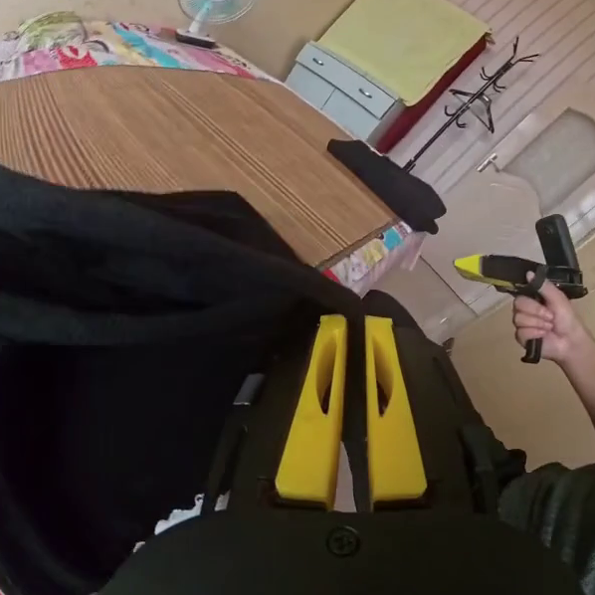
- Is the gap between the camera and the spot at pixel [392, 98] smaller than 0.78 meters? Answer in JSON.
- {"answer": false}
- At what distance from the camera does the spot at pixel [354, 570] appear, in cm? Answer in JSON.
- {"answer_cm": 3.6}
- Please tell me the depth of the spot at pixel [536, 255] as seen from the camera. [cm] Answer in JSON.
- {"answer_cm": 166.8}
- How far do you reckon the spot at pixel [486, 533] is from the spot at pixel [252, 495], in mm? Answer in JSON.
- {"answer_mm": 54}
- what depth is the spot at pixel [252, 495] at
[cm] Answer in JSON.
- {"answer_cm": 5.8}
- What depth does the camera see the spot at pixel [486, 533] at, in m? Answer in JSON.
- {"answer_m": 0.035}
